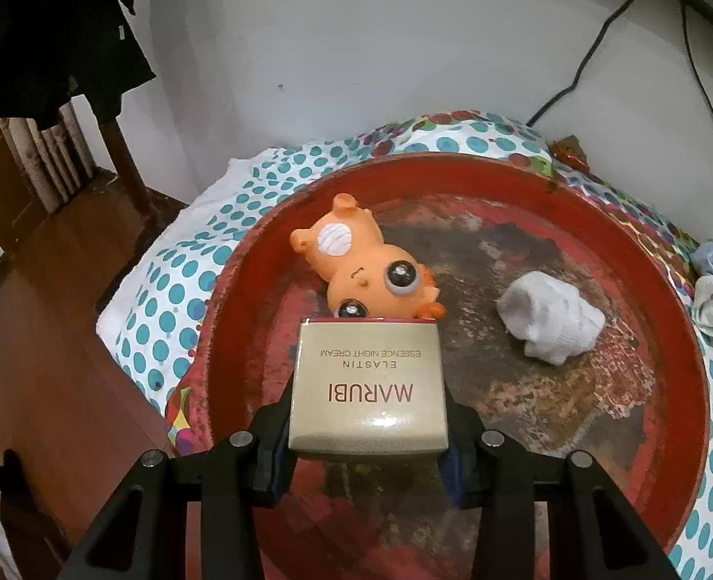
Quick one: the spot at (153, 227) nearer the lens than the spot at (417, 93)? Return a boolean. false
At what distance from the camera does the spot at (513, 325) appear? 16.2 centimeters
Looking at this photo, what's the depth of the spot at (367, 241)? 15.9 centimeters
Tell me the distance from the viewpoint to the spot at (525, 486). 5.3 centimeters
